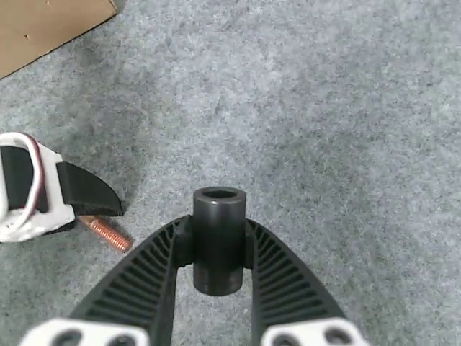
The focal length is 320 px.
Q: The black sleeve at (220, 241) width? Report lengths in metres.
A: 0.019 m
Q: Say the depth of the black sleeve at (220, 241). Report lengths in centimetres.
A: 11.7 cm
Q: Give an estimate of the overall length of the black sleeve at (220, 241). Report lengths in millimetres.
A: 41 mm
